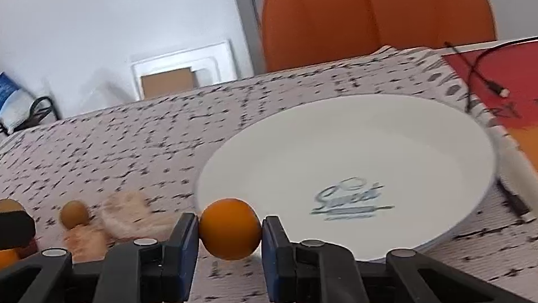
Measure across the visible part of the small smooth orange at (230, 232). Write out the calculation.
Actual size ≈ 2.1 cm
Edges: (217, 200), (242, 259)
Size in the image = √((242 - 217)² + (259 - 200)²) = 64 px
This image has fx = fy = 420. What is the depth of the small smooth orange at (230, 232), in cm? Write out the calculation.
Distance = focal length · actual size / size in the image = 420 · 2.1 / 64 = 13.8 cm
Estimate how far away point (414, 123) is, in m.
0.313
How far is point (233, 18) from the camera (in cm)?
177.1
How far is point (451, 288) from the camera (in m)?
0.073
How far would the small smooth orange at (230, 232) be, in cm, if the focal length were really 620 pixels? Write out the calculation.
Distance = focal length · actual size / size in the image = 620 · 2.1 / 64 = 20.3 cm
